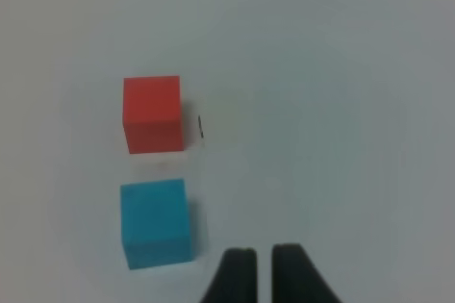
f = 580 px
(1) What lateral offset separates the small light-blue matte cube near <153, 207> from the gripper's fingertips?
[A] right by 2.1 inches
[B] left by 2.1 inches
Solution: [B]
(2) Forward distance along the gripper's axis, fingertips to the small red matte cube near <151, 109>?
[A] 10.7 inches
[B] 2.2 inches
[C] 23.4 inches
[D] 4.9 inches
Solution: [A]
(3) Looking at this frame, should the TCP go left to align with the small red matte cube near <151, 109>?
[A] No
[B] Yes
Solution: [B]
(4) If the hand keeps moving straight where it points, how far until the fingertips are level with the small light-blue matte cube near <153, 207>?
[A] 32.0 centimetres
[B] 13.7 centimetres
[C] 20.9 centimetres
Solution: [C]
